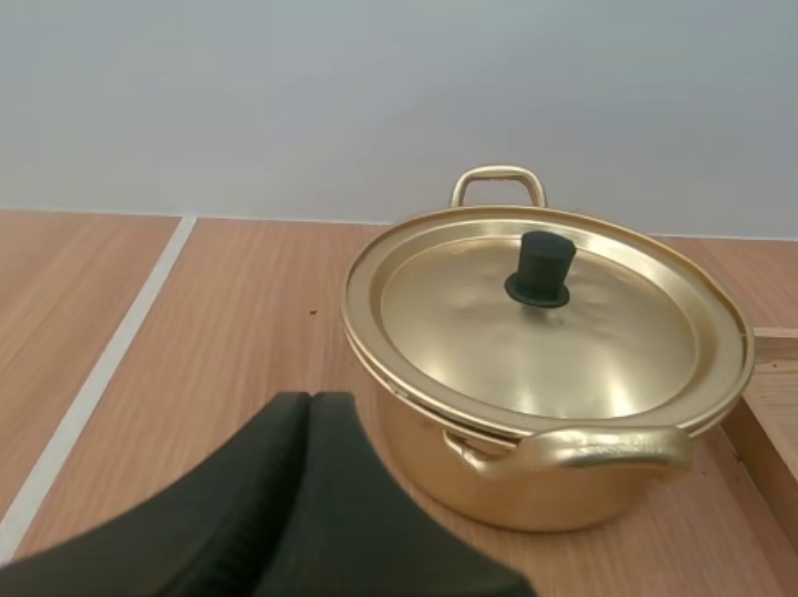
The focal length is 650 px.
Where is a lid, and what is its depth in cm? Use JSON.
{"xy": [515, 321], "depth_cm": 25.6}
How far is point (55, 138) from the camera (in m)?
0.45
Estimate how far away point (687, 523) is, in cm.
26.4
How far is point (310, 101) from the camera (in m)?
0.43
